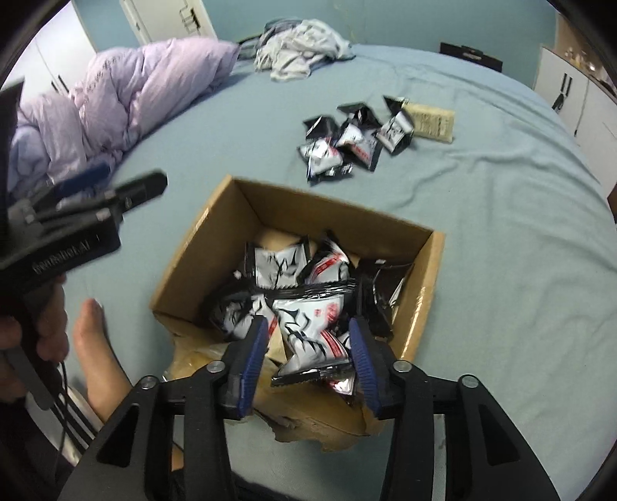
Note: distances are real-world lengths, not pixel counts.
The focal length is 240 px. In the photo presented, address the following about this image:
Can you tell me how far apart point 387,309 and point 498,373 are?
133 mm

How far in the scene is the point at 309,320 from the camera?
14.1 cm

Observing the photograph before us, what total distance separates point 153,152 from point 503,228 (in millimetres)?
662

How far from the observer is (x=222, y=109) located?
44.2 cm

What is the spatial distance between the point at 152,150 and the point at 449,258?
2.022 ft

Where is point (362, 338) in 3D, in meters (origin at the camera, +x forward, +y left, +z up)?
(0.096, -0.023, -0.033)

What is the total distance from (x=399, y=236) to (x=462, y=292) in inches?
3.70

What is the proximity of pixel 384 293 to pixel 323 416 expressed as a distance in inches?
3.88

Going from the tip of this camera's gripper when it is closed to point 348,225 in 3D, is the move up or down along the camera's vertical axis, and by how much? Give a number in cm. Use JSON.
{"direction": "up", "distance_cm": 6.4}

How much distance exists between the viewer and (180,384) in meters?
0.070

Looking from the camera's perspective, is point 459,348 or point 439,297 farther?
point 439,297

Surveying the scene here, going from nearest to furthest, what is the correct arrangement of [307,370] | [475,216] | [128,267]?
[307,370]
[475,216]
[128,267]

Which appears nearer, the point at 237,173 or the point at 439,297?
the point at 439,297

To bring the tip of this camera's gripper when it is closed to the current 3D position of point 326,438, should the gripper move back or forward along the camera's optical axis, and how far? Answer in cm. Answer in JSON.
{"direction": "back", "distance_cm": 3.0}

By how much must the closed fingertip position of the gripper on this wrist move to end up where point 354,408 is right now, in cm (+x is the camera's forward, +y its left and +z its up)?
(1.0, -3.1, -6.5)

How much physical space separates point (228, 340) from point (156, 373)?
0.116m

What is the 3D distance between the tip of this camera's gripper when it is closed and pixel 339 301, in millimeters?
27

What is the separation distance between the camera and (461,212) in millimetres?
220

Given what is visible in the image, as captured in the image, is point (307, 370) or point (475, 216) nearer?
point (307, 370)

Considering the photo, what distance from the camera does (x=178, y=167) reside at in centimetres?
36.0

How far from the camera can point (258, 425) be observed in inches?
6.77

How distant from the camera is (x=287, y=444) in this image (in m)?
0.160

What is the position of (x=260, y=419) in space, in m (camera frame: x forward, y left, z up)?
(0.174, 0.043, -0.141)

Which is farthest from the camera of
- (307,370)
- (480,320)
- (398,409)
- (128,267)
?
(128,267)

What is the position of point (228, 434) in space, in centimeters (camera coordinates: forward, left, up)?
(17.0, 7.4, -16.1)

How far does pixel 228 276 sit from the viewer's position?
0.227 m

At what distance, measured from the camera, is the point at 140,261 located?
27.8cm
